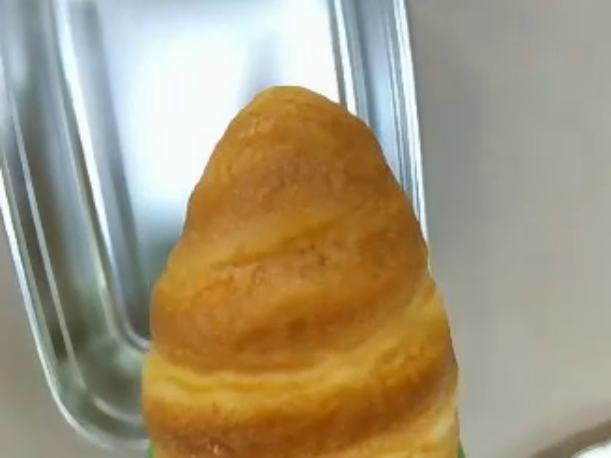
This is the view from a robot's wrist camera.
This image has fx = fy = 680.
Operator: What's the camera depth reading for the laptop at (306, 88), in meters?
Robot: This image doesn't seem to have a laptop in it.
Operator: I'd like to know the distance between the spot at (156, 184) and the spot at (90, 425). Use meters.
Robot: Just about 0.092 metres.
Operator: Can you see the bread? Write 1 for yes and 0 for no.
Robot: 1
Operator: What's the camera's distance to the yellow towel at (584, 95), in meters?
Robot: There isn't a yellow towel in this view.
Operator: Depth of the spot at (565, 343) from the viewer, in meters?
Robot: Maybe 0.283 metres.
